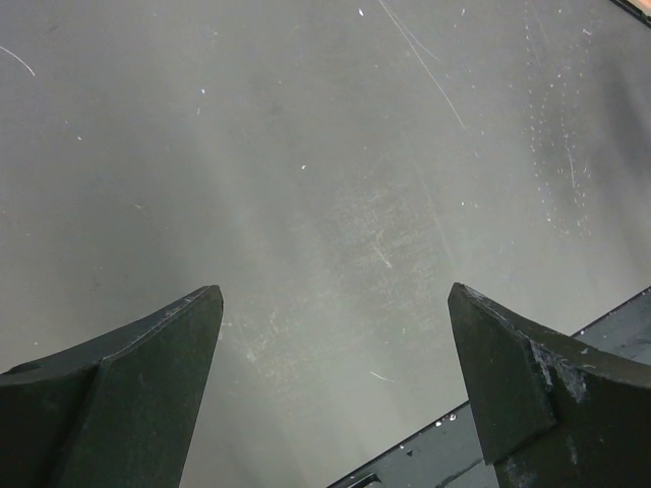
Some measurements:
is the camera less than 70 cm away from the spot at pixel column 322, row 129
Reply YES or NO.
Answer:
YES
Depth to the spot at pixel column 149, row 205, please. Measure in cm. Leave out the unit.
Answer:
32.8
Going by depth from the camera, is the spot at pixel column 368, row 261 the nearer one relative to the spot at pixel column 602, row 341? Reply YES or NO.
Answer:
YES
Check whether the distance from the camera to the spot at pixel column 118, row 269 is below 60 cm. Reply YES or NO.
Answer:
YES
